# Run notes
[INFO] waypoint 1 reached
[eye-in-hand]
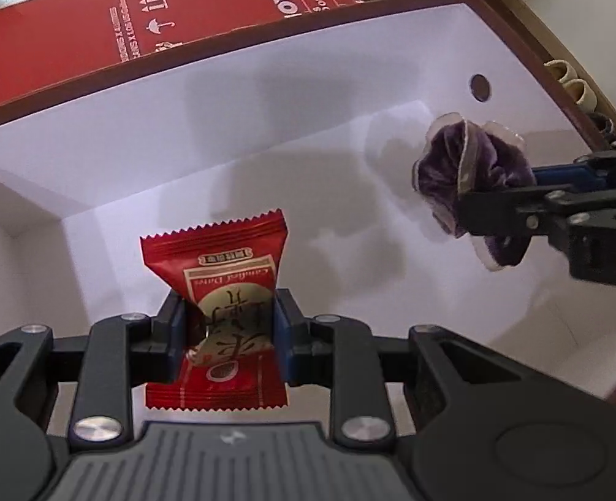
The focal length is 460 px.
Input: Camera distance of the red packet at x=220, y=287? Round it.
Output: 14cm
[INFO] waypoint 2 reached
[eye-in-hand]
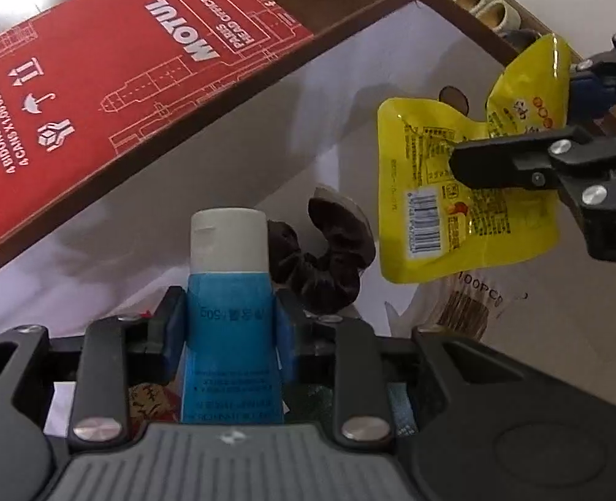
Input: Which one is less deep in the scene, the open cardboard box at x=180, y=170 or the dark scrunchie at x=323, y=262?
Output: the open cardboard box
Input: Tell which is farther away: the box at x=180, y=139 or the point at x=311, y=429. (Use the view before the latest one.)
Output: the box at x=180, y=139
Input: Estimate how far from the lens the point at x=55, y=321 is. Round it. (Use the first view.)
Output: 25cm
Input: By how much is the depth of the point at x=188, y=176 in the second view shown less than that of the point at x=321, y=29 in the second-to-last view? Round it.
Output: 6cm
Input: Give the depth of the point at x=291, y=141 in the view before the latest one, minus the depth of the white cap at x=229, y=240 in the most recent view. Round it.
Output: 18cm
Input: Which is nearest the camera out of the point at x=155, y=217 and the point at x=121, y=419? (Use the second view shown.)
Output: the point at x=121, y=419
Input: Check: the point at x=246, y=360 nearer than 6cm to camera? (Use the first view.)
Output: no
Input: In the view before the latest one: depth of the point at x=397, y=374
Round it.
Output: 10cm
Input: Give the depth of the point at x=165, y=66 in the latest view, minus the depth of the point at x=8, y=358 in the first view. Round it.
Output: 22cm
